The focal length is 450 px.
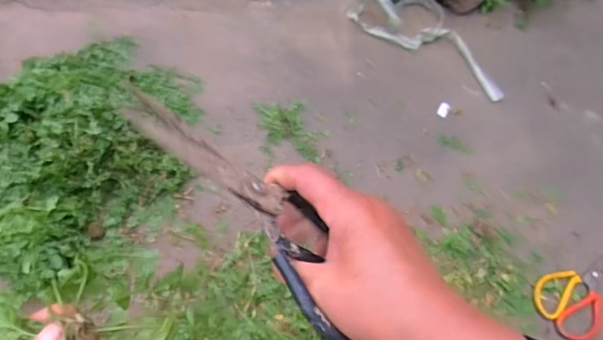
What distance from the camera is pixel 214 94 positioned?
903 mm

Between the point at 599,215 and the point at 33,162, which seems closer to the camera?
the point at 33,162

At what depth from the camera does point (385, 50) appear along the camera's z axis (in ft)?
3.15

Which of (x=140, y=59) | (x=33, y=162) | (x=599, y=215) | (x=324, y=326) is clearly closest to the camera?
(x=324, y=326)

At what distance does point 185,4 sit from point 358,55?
15.95 inches

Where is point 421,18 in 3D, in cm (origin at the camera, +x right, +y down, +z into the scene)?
(26.7, -33.7, 99.4)

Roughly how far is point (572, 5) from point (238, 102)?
0.81m

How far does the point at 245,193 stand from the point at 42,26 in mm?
1023

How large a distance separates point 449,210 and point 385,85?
290mm

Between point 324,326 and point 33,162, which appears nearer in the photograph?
point 324,326

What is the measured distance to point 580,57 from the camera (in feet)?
3.27

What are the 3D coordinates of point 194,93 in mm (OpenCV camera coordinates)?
(-213, -153, 910)

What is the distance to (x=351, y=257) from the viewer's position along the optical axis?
23.6 cm

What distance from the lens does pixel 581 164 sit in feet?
2.74

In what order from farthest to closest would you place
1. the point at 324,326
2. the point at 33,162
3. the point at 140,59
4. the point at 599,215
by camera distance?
the point at 140,59 → the point at 599,215 → the point at 33,162 → the point at 324,326

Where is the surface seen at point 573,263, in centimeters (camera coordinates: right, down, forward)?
(46.5, 15.9, 76.3)

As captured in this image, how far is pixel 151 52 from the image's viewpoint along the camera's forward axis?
3.141ft

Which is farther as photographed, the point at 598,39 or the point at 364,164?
the point at 598,39

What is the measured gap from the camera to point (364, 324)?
0.23 meters

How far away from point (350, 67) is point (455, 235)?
1.322ft

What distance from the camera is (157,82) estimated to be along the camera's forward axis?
90.4 cm

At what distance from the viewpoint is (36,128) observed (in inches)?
28.37

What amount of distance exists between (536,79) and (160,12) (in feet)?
2.70
